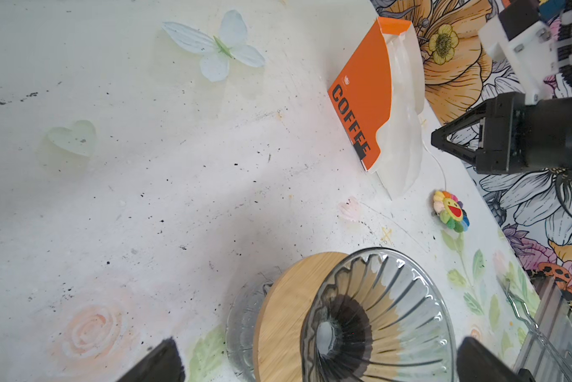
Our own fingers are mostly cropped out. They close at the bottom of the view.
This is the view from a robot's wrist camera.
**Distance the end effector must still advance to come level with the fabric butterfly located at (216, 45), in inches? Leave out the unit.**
13.2

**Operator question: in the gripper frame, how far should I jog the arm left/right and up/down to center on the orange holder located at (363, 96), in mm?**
58 right, 31 up

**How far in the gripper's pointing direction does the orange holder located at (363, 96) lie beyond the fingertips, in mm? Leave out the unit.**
313

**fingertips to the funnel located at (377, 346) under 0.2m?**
Yes

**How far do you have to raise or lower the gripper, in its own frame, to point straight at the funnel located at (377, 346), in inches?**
4.0 down

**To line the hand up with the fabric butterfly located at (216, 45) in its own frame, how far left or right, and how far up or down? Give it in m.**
0.126 left, 0.084 up

